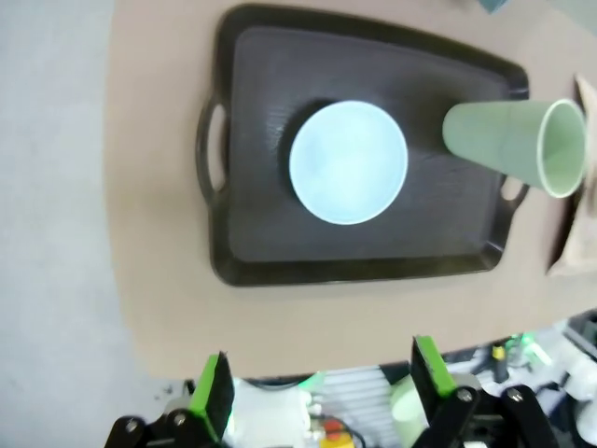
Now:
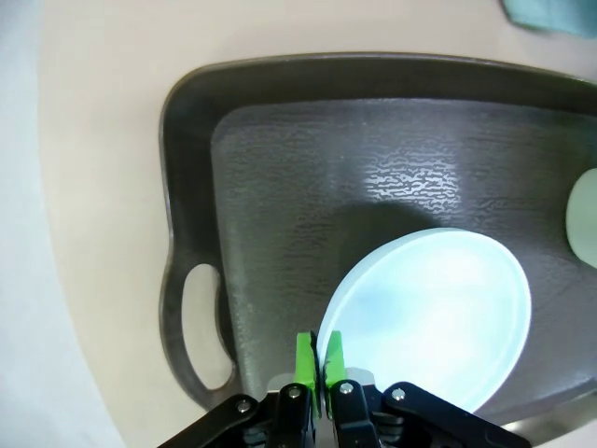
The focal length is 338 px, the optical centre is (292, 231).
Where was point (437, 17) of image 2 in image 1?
out of view
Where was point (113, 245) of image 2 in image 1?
[164, 92]
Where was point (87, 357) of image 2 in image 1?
[118, 176]
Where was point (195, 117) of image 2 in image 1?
[233, 25]
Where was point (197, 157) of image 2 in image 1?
[229, 46]
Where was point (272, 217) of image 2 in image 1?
[264, 84]
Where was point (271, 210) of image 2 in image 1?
[264, 80]
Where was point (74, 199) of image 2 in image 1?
[142, 62]
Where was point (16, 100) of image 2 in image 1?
out of view
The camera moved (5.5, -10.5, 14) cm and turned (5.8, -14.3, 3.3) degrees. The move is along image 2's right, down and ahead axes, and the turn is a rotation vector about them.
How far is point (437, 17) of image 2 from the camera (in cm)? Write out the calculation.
In image 1: out of view, so can't triangulate
Depth ≈ 15.9 cm
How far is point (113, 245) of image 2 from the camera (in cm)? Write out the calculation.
In image 1: (164, 92)
Lens distortion: too large to triangulate
Depth ≈ 18.4 cm
